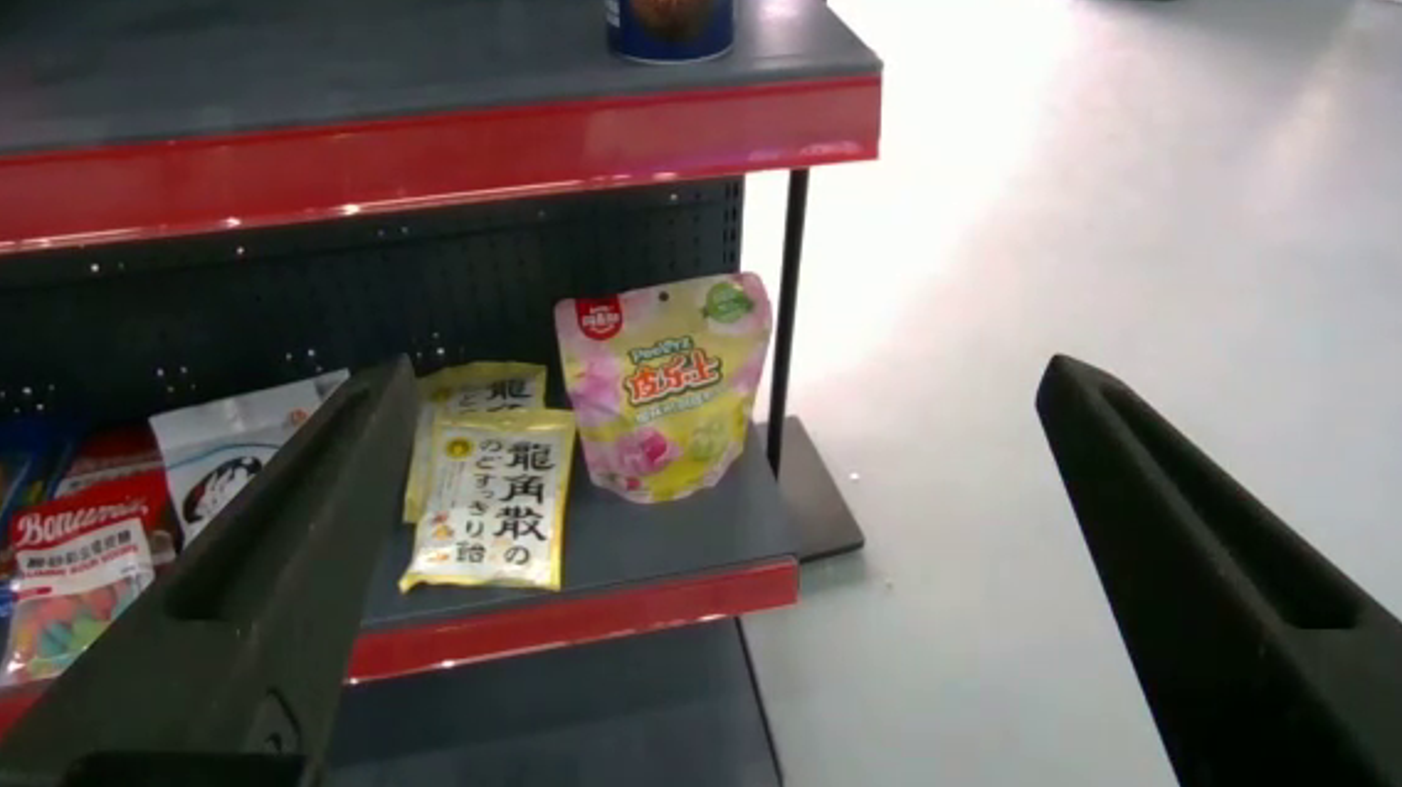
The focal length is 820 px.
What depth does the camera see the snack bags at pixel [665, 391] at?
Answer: 0.673 metres
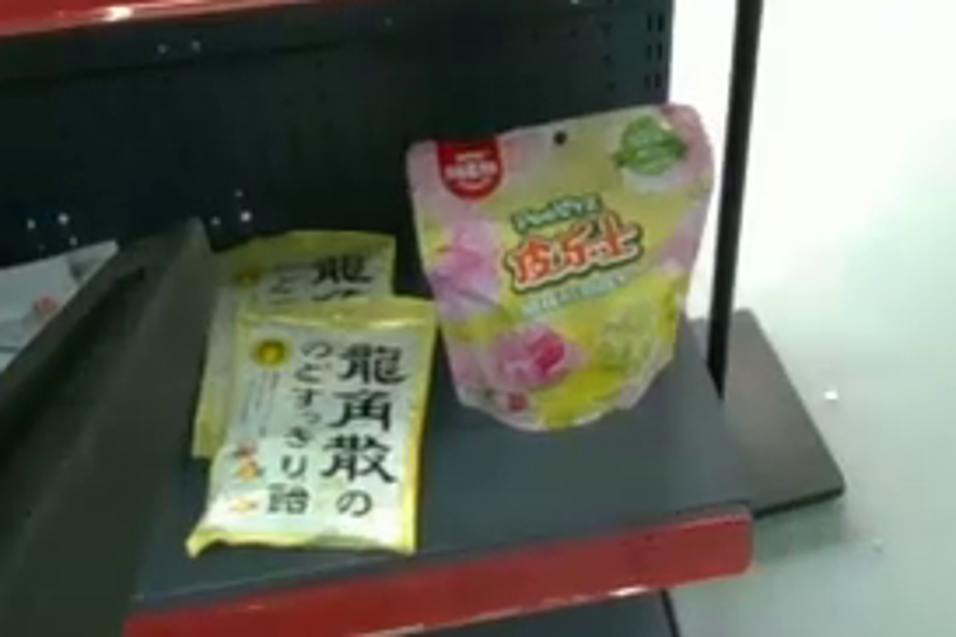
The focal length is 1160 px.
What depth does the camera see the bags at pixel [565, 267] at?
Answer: 0.675 metres
